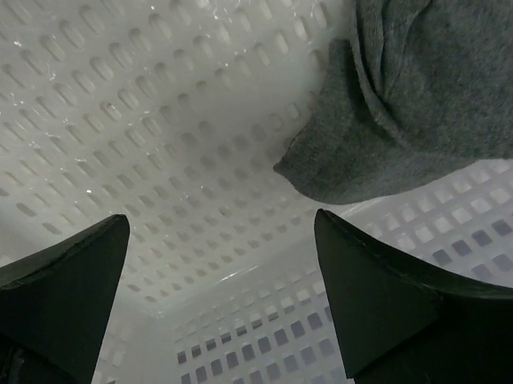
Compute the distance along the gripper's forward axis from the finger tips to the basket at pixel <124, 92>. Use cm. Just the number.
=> 4.4
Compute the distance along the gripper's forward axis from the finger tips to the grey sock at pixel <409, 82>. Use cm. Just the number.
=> 2.7
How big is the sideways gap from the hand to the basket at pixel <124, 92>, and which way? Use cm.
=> 4.1 to the left
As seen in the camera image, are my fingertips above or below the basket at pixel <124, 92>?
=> below
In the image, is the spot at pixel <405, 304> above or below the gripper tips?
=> below
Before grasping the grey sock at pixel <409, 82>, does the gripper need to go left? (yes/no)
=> no
